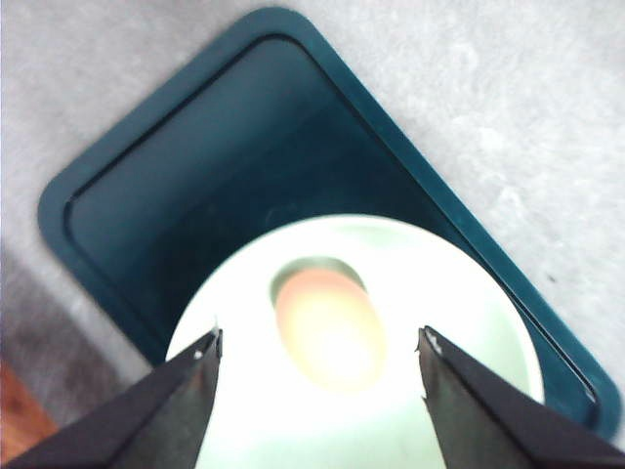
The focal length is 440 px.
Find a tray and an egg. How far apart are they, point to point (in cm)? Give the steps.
Tray: pixel (264, 137), depth ≈ 21.6 cm
Egg: pixel (330, 329), depth ≈ 19.1 cm
Gap in the image plane ≈ 9.4 cm
Depth gap = 21.6 − 19.1 = 2.5 cm
Straight-line distance = √(gap in the image plane² + depth gap²) = √(9.4² + 2.5²) = 9.7 cm
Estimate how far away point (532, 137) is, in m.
0.219
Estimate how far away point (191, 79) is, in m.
0.213
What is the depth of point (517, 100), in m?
0.219
